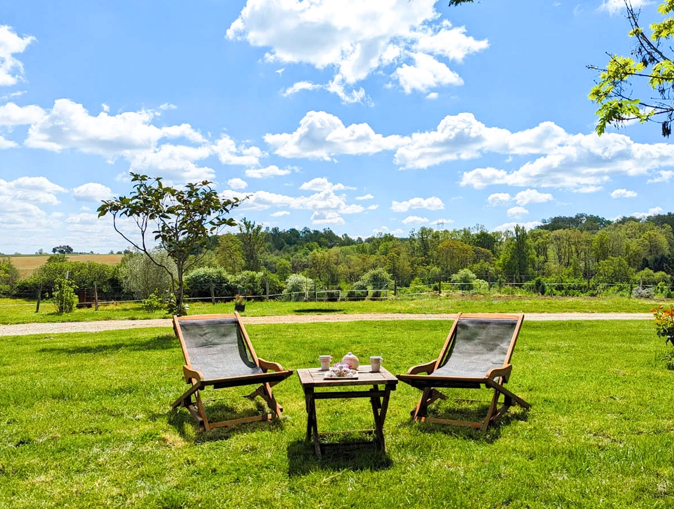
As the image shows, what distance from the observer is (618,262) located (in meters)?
43.6

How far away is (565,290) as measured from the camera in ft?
90.2

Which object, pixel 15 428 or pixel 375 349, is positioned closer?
pixel 15 428

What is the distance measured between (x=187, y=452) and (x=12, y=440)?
1615 mm

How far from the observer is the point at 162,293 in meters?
29.5

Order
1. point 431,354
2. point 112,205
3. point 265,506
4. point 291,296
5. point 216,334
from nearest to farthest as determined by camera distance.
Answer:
point 265,506 < point 216,334 < point 431,354 < point 112,205 < point 291,296

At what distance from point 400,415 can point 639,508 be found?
7.53 ft

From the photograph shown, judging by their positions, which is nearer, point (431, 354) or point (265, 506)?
point (265, 506)

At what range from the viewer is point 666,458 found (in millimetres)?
3570

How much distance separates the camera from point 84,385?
6119 millimetres

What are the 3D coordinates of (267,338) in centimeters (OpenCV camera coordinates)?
(-142, 173, 1021)

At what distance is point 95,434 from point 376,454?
99.5 inches

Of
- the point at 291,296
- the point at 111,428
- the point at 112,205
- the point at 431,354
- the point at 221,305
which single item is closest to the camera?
the point at 111,428

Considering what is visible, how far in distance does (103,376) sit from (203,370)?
228 cm

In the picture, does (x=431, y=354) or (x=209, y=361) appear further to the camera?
(x=431, y=354)

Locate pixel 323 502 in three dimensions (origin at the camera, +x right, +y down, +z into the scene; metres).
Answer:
(-0.08, 1.58, 3.13)

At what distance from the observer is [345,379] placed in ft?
13.3

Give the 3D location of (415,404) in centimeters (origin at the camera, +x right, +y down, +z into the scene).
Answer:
(85, 162, 529)

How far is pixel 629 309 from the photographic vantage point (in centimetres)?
1685

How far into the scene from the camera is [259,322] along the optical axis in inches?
548

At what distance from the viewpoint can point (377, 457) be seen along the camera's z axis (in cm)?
381

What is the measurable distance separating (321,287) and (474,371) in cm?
2460

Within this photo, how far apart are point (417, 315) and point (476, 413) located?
36.3 ft
